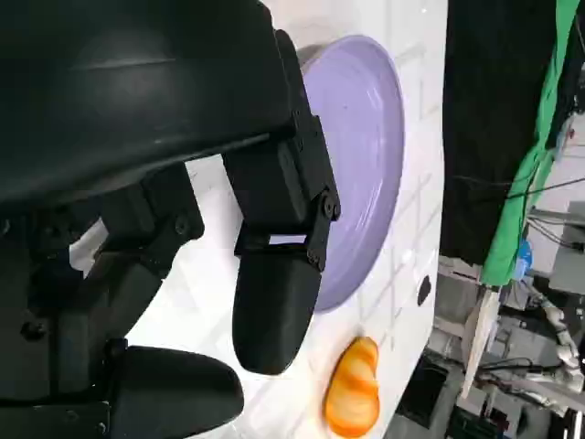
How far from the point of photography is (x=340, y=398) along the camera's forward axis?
400 millimetres

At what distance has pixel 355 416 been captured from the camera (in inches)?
15.62

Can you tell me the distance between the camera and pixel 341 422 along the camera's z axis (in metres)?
0.400

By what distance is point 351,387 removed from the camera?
1.317 ft

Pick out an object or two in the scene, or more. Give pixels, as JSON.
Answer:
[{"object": "plate", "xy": [360, 156]}]

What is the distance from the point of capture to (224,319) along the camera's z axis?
0.238 m

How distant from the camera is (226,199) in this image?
0.701 ft
